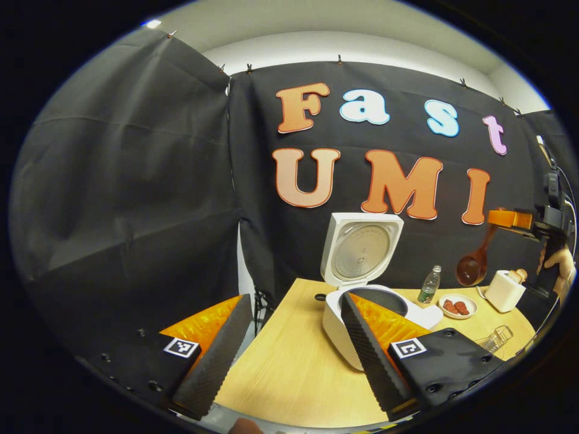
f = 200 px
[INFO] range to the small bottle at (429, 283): 52 cm.
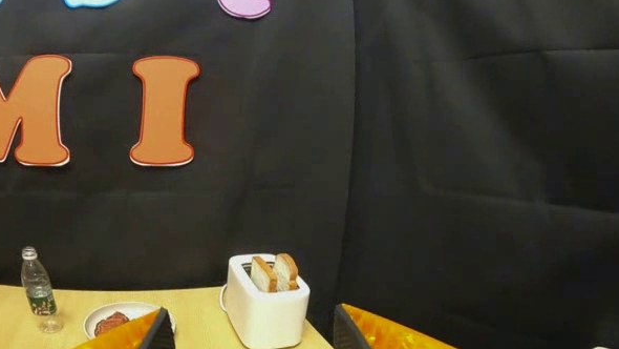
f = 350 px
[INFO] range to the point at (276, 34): 87 cm.
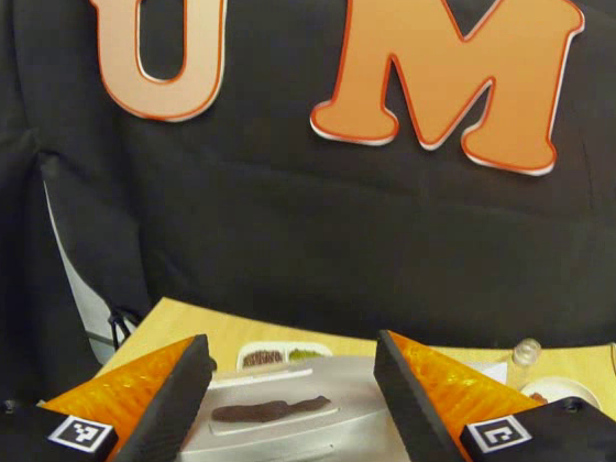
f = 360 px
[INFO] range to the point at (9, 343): 60 cm.
